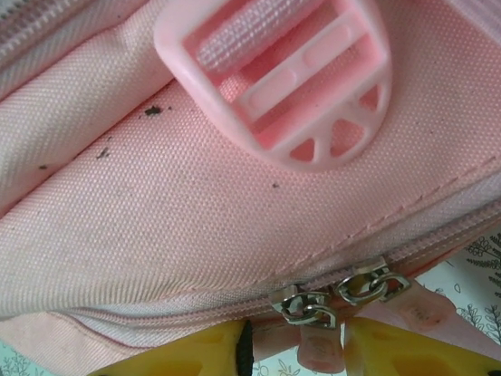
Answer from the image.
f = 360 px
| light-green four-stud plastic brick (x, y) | No light-green four-stud plastic brick visible |
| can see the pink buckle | Yes |
